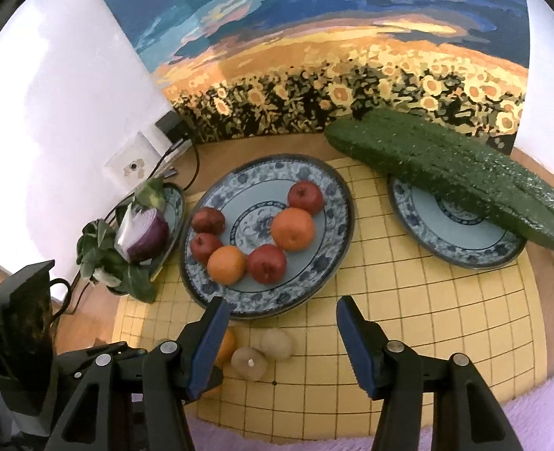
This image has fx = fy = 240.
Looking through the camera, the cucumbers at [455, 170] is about 134 millimetres away.
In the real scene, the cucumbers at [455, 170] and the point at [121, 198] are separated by 499 millimetres, point to point.
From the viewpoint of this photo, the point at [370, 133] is 178 millimetres away.
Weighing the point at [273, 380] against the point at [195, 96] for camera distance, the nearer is the point at [273, 380].
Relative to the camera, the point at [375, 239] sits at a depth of 185 millimetres.
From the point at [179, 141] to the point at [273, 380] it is 336 millimetres.
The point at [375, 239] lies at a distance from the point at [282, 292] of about 88 millimetres.
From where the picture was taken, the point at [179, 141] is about 323 millimetres away.
